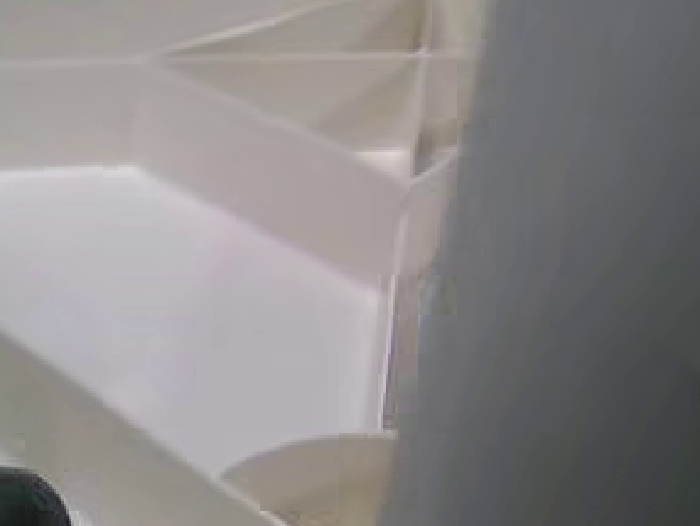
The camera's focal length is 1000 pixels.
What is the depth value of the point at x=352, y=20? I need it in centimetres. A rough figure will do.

34

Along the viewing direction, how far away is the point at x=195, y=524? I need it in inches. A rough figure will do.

6

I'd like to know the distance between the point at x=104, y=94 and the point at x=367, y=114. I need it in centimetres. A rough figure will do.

8

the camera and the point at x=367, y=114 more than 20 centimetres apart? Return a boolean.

true

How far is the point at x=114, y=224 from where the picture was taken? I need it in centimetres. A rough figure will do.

25

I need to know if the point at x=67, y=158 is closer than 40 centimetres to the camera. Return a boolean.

true

